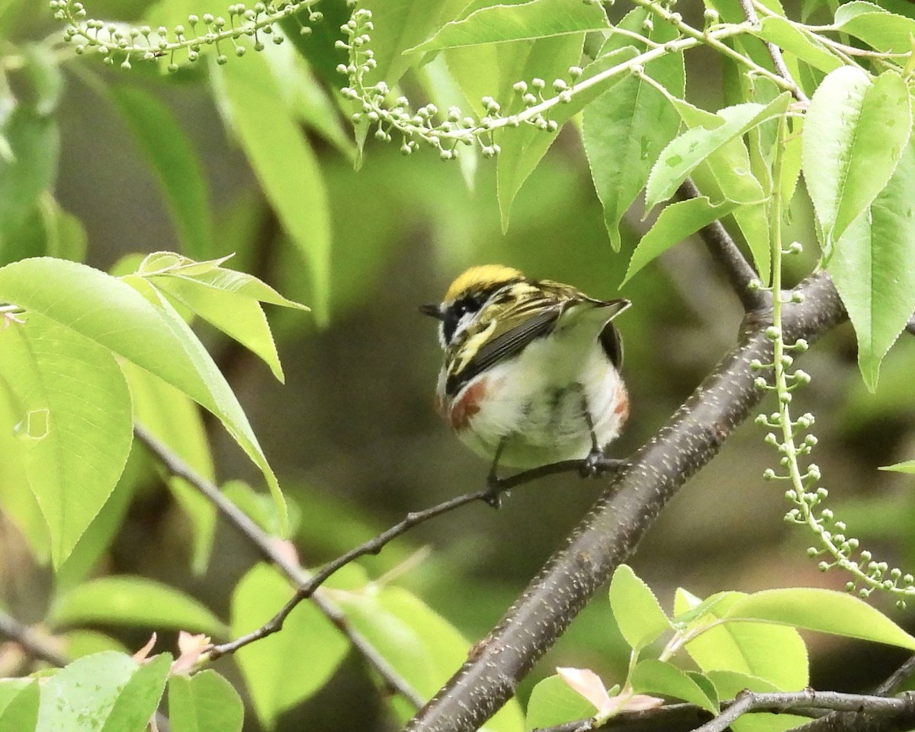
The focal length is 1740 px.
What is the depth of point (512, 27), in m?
0.359
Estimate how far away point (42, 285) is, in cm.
36.0
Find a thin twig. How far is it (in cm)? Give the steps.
Pixel: (399, 531)
Edge pixels: (209, 651), (622, 461)
Span in pixels = sqrt((622 - 209)^2 + (651 - 461)^2) = 455 px
Real span: about 11.2 cm
Depth = focal length * real span / span in pixels = 1740 * 11.2 / 455 = 42.8 cm
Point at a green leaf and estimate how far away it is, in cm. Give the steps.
Pixel: (280, 164)
Edge pixels: (238, 63), (325, 321)
Span in pixels = sqrt((325 - 238)^2 + (321 - 63)^2) = 272 px
Real span: about 8.4 cm
Depth = focal length * real span / span in pixels = 1740 * 8.4 / 272 = 53.7 cm
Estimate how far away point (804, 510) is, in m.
0.349
